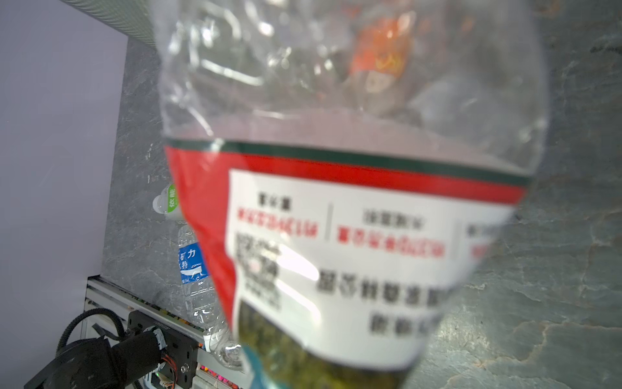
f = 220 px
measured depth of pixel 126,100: 54.3cm
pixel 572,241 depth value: 18.5cm
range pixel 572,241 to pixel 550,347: 8.6cm
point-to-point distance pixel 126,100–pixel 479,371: 79.8cm
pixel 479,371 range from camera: 20.5cm
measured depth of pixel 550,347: 18.6cm
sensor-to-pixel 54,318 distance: 49.4cm
